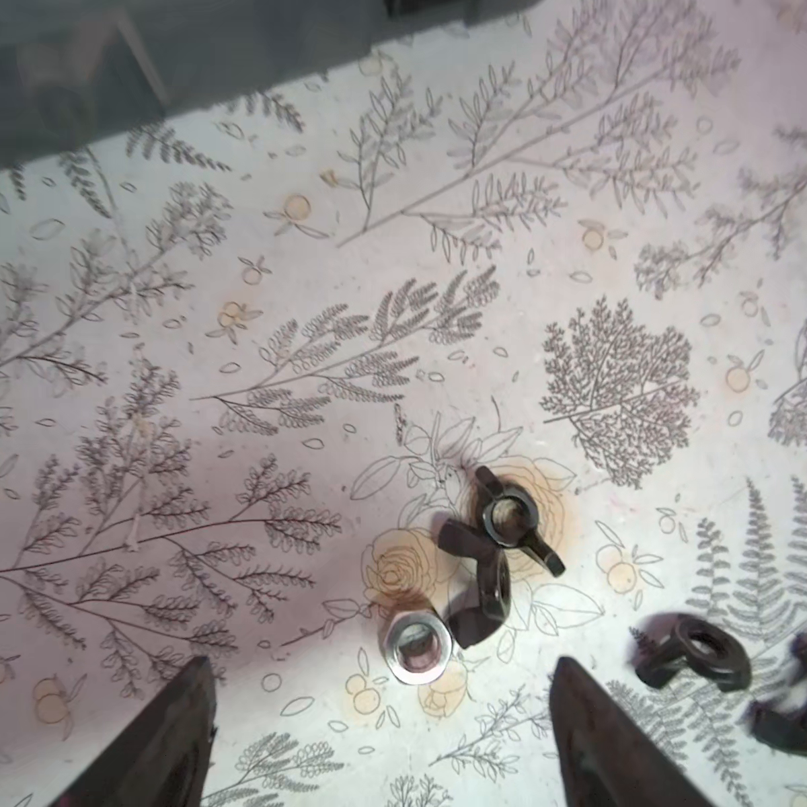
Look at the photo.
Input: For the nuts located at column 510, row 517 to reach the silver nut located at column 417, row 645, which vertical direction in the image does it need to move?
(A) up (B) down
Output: (B) down
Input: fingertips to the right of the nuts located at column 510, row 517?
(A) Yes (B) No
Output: (B) No
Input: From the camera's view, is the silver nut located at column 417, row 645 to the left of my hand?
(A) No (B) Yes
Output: (A) No
